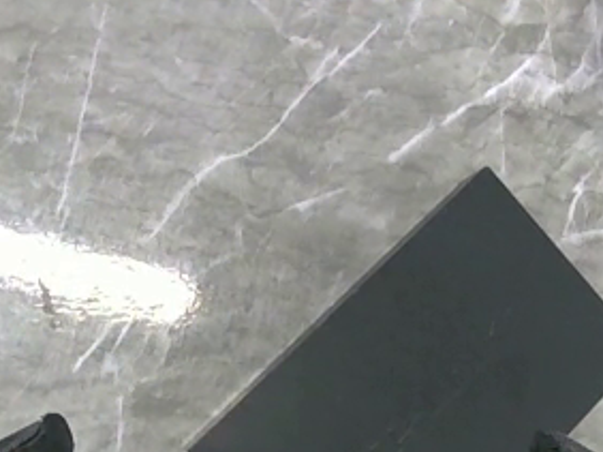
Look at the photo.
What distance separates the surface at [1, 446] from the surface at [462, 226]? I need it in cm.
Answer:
22.8 cm
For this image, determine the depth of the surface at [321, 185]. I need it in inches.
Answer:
13.5 in
